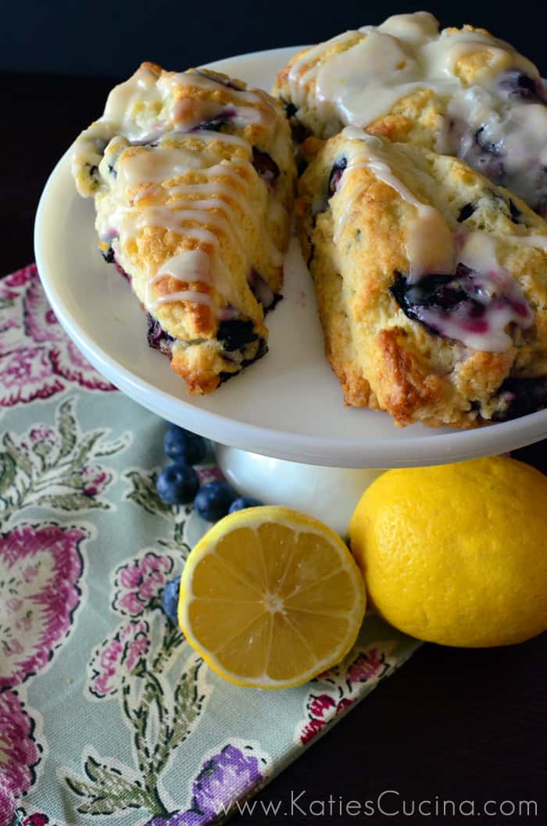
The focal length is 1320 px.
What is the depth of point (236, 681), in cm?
40.0
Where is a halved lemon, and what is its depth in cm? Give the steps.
Position in the image: (271, 598)
Edges: (180, 591), (363, 605)
Span in the image = sqrt((363 - 180)**2 + (605 - 591)**2) = 184 px
True span ~ 5.6 cm
Depth = focal length * true span / span in the image = 1320 * 5.6 / 184 = 40.2 cm
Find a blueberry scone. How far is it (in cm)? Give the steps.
Position in the image: (193, 212)
Edges: (169, 73), (223, 380)
Span in the image = sqrt((223 - 169)**2 + (380 - 73)**2) = 312 px
True span ~ 9.5 cm
Depth = focal length * true span / span in the image = 1320 * 9.5 / 312 = 40.2 cm
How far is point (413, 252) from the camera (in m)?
0.377
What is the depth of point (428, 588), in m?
0.393
